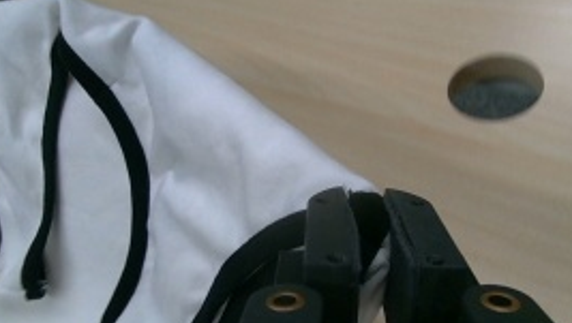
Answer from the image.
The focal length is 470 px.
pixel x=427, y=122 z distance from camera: 10.1 in.
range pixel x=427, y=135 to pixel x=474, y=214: 2.2 in.
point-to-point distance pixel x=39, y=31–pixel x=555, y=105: 10.3 in.
